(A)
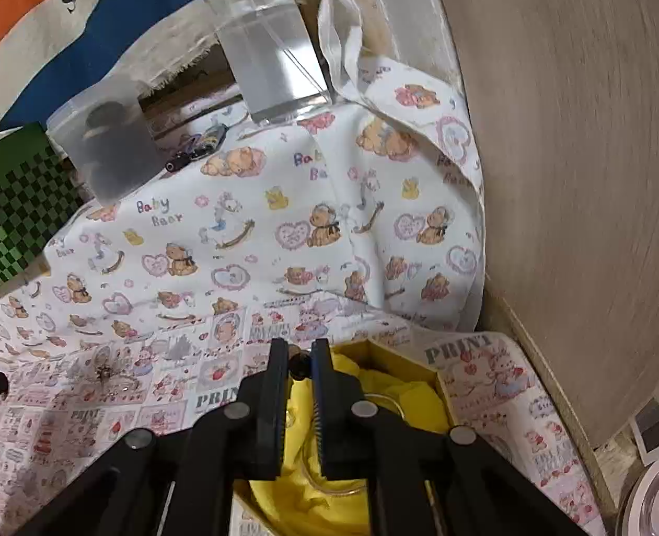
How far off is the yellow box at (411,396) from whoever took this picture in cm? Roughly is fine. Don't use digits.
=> Sixteen centimetres
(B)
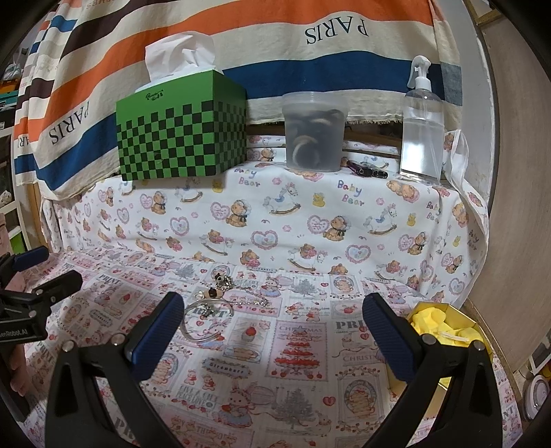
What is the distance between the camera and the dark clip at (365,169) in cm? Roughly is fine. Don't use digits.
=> Twenty-five centimetres
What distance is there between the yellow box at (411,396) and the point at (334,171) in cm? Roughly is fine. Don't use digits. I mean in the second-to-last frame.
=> Fifteen centimetres
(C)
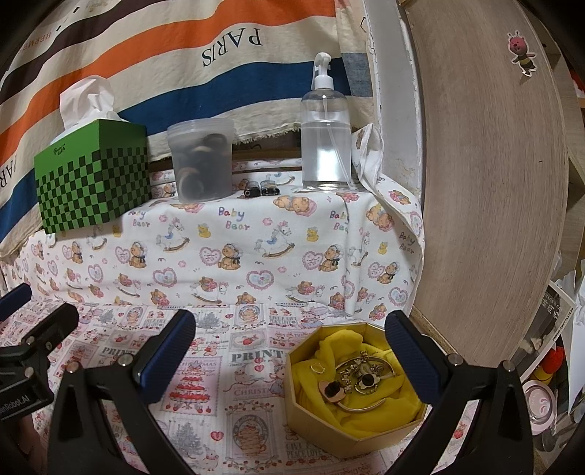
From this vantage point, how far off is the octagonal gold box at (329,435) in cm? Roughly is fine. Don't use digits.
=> Ten centimetres
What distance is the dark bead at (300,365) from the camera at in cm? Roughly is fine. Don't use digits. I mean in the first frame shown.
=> Twelve centimetres
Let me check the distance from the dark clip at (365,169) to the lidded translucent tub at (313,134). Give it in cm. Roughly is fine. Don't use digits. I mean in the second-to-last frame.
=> Eight centimetres
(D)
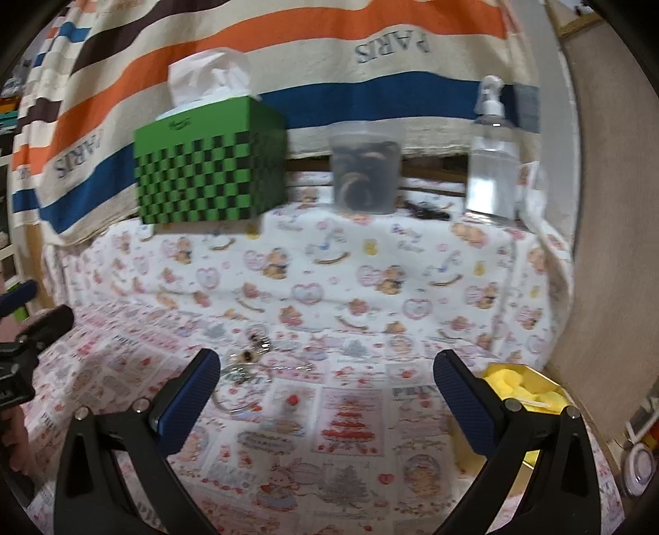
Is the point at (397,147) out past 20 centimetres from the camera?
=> Yes
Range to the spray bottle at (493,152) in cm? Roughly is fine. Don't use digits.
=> Twenty-four centimetres
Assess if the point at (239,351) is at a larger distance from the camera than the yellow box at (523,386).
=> Yes
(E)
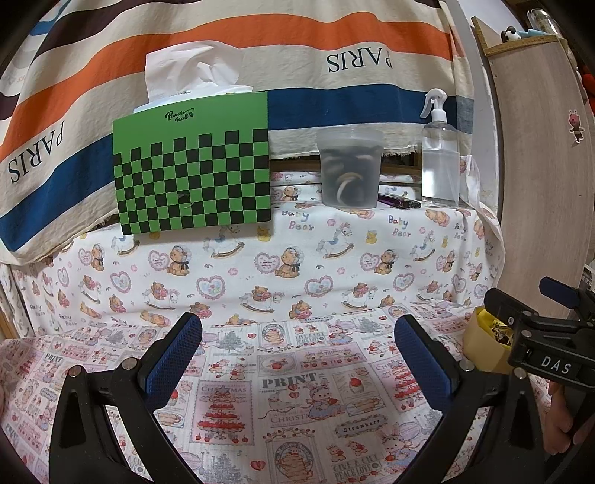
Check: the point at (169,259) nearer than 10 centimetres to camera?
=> No
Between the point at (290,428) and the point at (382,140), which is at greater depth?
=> The point at (382,140)
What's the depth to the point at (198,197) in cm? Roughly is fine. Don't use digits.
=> Twenty centimetres
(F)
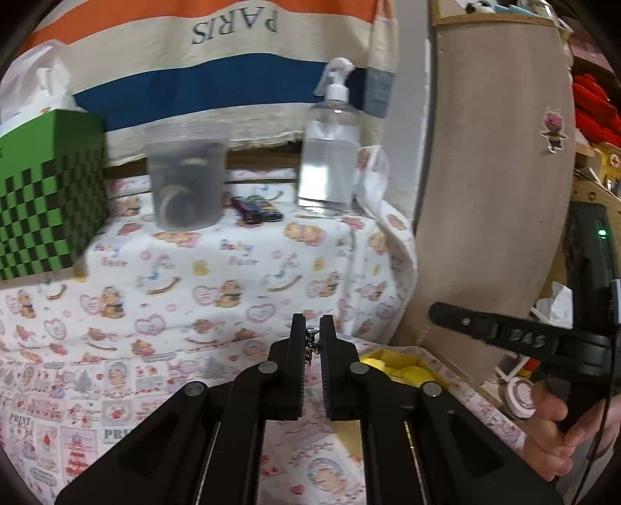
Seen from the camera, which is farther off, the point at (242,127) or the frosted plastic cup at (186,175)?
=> The point at (242,127)
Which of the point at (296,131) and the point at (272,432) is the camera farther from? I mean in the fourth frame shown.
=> The point at (296,131)
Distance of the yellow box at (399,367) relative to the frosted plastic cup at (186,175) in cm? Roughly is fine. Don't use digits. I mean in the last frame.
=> Thirty centimetres
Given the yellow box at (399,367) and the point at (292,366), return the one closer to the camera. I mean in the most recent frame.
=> The point at (292,366)
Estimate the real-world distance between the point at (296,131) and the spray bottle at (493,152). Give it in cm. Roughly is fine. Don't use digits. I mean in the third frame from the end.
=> Twenty-seven centimetres
